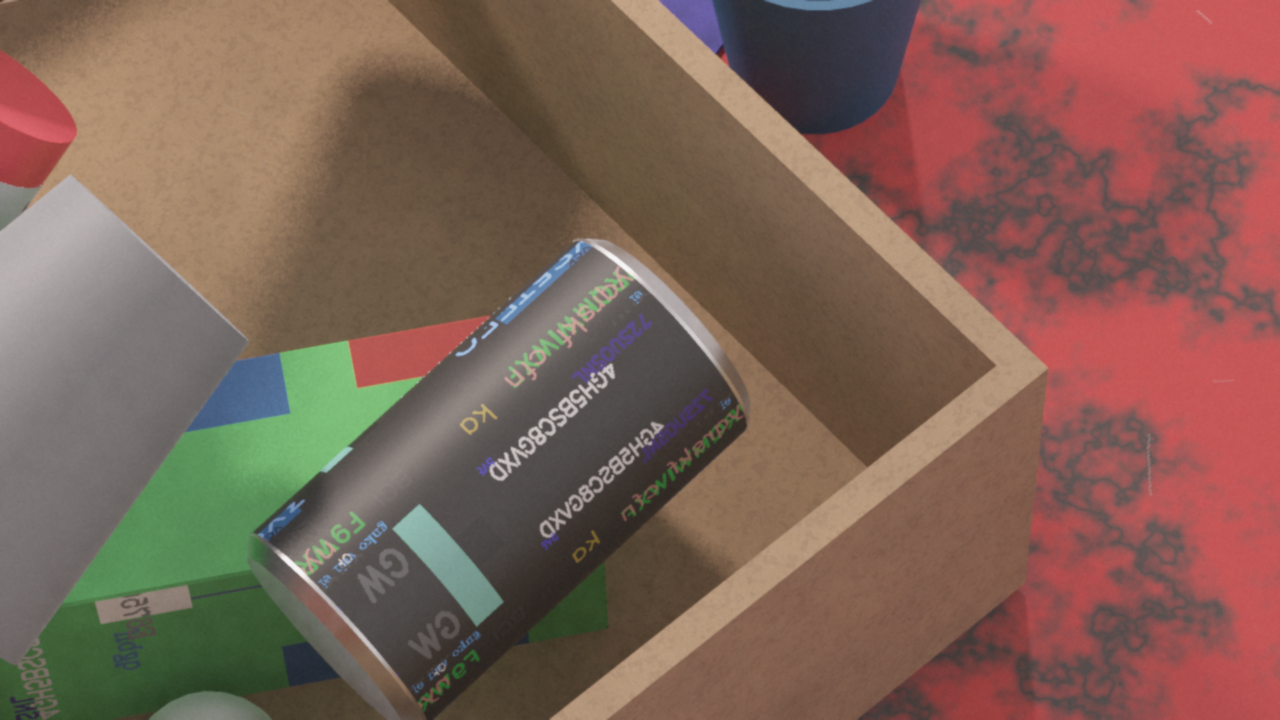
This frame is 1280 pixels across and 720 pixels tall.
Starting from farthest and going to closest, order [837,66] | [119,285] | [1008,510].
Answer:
[837,66] → [1008,510] → [119,285]

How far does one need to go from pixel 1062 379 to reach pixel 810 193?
0.462 ft

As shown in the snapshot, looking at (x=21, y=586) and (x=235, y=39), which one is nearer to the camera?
(x=21, y=586)

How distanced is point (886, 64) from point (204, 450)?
0.241m

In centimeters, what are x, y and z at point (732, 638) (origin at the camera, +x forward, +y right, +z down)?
(119.8, 2.3, 6.9)

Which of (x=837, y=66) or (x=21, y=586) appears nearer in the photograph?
(x=21, y=586)

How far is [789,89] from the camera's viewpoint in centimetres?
137.7

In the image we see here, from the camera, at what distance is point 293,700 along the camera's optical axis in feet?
4.299

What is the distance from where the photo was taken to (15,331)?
1.178m

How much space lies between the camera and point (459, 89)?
140.8cm

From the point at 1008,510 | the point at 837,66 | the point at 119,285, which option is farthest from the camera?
the point at 837,66

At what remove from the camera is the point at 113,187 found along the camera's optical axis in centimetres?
139.3

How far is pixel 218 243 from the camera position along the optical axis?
1383 millimetres

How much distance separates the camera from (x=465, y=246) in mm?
1381

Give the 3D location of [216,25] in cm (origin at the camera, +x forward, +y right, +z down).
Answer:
(142.1, -12.5, -9.9)

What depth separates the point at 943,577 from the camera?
1.277 m

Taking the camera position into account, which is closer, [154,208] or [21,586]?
[21,586]

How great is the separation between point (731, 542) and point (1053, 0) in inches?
8.15

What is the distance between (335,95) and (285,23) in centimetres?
3.0

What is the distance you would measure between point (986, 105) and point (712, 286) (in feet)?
0.366

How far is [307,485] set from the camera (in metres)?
1.216

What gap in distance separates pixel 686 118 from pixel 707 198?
3.2cm

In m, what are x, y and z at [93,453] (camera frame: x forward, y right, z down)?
(1.183, -0.135, 0.023)
